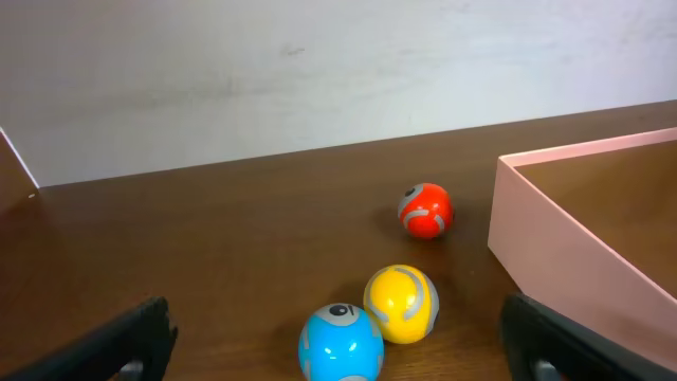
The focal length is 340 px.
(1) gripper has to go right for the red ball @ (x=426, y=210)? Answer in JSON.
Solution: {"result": true}
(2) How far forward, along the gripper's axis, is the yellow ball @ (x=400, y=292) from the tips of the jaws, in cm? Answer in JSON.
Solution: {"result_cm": 12.1}
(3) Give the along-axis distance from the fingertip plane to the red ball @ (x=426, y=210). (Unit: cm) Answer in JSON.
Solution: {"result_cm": 23.4}
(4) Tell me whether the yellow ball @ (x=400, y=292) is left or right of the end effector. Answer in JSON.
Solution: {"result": "right"}
